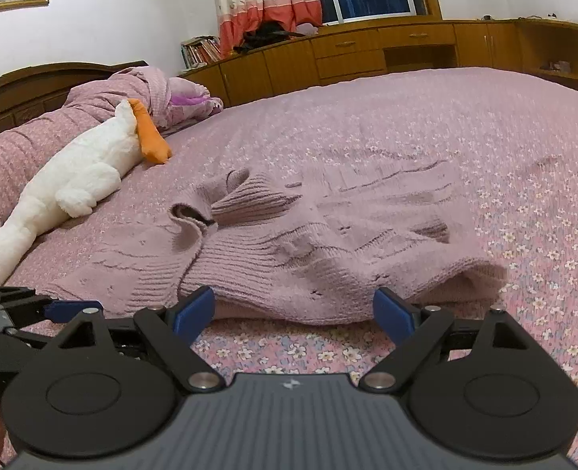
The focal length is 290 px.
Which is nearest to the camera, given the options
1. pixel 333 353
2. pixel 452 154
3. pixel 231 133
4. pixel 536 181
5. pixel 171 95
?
pixel 333 353

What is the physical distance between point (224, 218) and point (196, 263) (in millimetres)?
53

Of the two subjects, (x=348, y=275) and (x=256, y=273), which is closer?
(x=348, y=275)

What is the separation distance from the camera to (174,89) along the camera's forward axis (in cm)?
124.6

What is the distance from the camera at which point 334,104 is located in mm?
805

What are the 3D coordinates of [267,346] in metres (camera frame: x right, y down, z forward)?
(-0.014, 0.072, 0.181)

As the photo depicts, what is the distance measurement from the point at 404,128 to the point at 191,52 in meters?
2.637

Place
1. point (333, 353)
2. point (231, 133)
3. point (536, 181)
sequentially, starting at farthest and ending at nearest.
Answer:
point (231, 133)
point (536, 181)
point (333, 353)

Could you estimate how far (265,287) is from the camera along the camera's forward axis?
204 mm

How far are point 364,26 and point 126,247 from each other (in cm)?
240.8

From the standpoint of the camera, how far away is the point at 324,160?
444 mm

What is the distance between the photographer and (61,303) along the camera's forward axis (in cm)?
18.2

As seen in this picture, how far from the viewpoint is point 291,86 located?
2.157 metres

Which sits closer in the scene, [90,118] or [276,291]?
[276,291]

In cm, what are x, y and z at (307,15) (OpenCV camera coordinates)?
(16.0, -194.0, 210.3)

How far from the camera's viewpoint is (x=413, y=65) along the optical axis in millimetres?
2021

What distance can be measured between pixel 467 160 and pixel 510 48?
2194 mm

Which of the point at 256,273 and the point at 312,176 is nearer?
the point at 256,273

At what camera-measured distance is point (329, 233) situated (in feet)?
0.648

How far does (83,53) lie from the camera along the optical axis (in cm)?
128.1

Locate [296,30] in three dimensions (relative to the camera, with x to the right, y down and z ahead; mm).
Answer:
(63, -1768, 2133)

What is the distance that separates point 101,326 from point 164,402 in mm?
41

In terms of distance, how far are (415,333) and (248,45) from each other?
2.560 m
